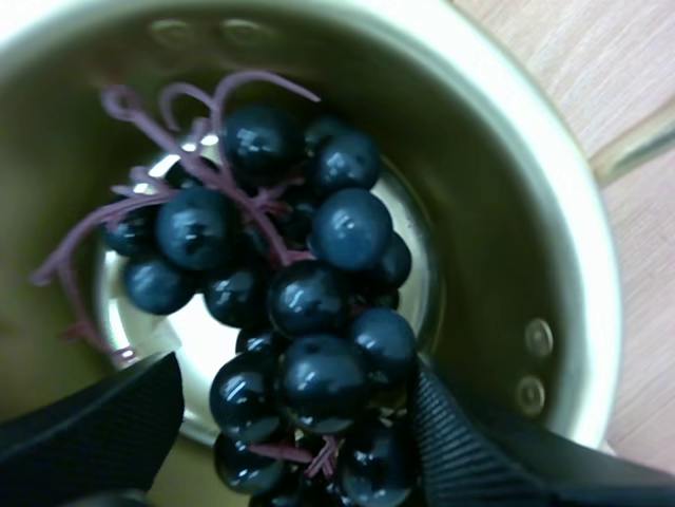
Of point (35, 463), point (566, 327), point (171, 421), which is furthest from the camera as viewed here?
point (171, 421)

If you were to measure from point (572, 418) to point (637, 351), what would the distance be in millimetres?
105

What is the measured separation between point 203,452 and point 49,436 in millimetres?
112

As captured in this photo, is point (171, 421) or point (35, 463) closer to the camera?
point (35, 463)

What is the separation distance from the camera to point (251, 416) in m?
0.101

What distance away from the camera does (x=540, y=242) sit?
0.295 ft

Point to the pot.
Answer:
(506,211)

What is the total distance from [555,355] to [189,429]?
0.143m

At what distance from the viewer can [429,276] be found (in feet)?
0.512

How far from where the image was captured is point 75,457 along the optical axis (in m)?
0.072

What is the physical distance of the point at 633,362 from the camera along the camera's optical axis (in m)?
0.166

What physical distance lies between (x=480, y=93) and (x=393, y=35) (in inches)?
0.81

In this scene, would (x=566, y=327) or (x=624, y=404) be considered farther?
(x=624, y=404)

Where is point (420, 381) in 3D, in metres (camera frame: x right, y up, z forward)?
(0.021, -0.032, 0.105)

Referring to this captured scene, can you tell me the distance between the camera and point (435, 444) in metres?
0.091

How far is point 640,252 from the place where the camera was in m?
0.159

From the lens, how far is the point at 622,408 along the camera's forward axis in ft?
0.557

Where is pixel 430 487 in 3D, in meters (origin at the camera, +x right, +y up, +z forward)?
(0.021, -0.052, 0.092)
